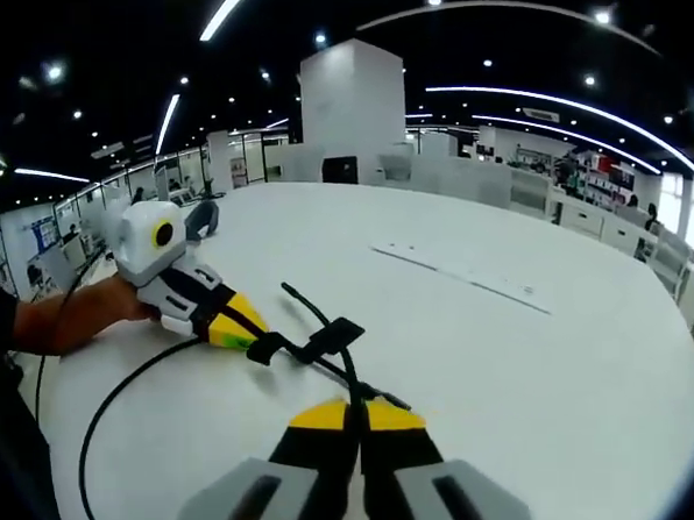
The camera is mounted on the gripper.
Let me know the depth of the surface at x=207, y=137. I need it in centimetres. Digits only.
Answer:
501.6
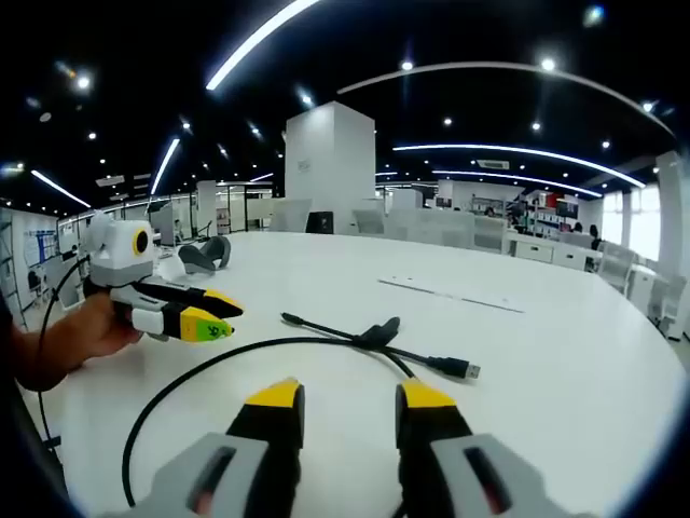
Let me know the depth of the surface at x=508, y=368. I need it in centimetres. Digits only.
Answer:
17.8
